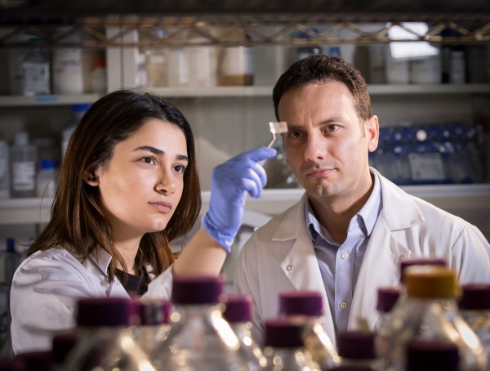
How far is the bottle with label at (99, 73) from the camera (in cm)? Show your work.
Endpoints: (98, 57), (98, 93)
True size ≈ 14.6 cm
Size in the image = 93 − 57 = 36 px
Focal length ≈ 710 px
Distance = focal length × true size ÷ size in the image = 710 × 14.6 ÷ 36 = 287.9 cm
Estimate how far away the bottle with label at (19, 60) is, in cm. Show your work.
Endpoints: (21, 33), (14, 94)
True size ≈ 25.1 cm
Size in the image = √((21 − 14)² + (94 − 33)²) = 61 px
Distance = focal length × true size ÷ size in the image = 710 × 25.1 ÷ 61 = 292.1 cm
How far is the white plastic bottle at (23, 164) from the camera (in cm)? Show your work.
Endpoints: (23, 131), (23, 197)
True size ≈ 26.5 cm
Size in the image = 197 − 131 = 66 px
Distance = focal length × true size ÷ size in the image = 710 × 26.5 ÷ 66 = 285.1 cm
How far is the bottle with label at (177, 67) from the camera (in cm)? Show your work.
Endpoints: (177, 48), (178, 86)
True size ≈ 15.4 cm
Size in the image = √((178 − 177)² + (86 − 48)²) = 38 px
Distance = focal length × true size ÷ size in the image = 710 × 15.4 ÷ 38 = 287.7 cm
